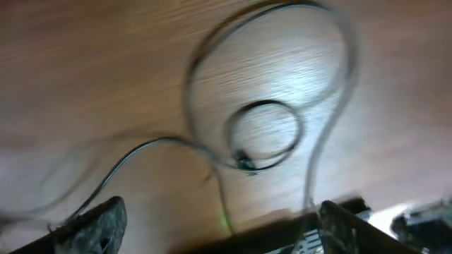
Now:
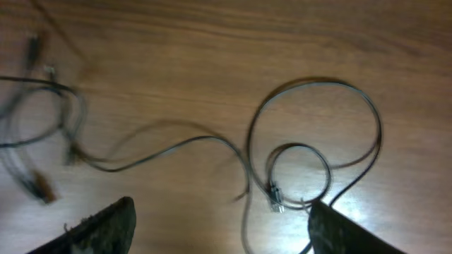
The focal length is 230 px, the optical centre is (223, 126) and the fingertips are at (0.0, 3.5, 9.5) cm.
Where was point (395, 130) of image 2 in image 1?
[373, 38]
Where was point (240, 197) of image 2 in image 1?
[210, 177]
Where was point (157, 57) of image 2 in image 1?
out of view
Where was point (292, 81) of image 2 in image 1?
[217, 26]
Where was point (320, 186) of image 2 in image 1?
[292, 133]
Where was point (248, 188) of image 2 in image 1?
[213, 168]
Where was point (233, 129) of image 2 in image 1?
[168, 120]
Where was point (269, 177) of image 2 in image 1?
[231, 148]
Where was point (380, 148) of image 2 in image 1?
[356, 69]
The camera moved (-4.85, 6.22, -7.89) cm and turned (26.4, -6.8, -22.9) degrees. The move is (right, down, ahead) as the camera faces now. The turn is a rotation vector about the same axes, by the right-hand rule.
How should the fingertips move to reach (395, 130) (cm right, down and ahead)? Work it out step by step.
Same point in image 1: (373, 38)
Lens distortion: small
Without the rotation = (373, 38) rotated by (-26.4, 6.8, 22.9) degrees = (417, 218)
Disparity in y = 218 - 130 = 88 px
Pixels from centre = 218 - 126 = 92 px
Depth = (focal length * move down - pixels from centre * move ahead) / disparity = (230 * 6.22 - 92 * (-7.89)) / 88 = (1430.6 - (-725.88)) / 88 = 2156.48 / 88 = 24.5 cm
Right of the camera ≈ 18.6 cm
Down from the camera ≈ 0.4 cm
From the fingertips = (right, down, depth) - fingertips = (18.6, 0.4, 24.5) - (0.0, 3.5, 9.5) = (18.6, -3.1, 15.0) cm
Between the fingers? no
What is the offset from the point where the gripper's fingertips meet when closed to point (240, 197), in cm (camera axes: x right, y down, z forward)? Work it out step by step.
Same point in image 1: (210, 177)
Lens distortion: small
Without the rotation = (210, 177) rotated by (-26.4, 6.8, 22.9) degrees = (189, 301)
Disparity in y = 301 - 197 = 104 px
Pixels from centre = 301 - 126 = 175 px
Depth = (focal length * move down - pixels from centre * move ahead) / disparity = (230 * 6.22 - 175 * (-7.89)) / 104 = (1430.6 - (-1380.75)) / 104 = 2811.35 / 104 = 27.0 cm
Right of the camera ≈ 1.9 cm
Down from the camera ≈ 8.5 cm
From the fingertips = (right, down, depth) - fingertips = (1.9, 8.5, 27.0) - (0.0, 3.5, 9.5) = (1.9, 5.0, 17.5) cm
Between the fingers? no
